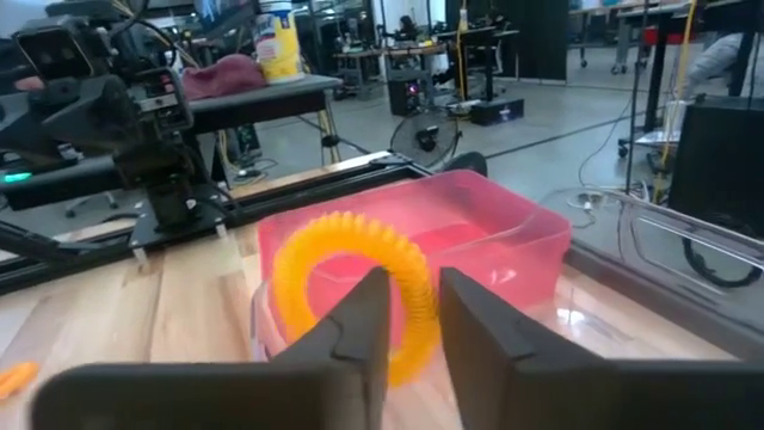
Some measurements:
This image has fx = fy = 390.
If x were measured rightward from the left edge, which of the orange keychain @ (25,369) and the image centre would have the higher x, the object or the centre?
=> the centre
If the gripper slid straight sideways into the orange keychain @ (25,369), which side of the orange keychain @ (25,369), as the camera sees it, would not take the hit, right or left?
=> left
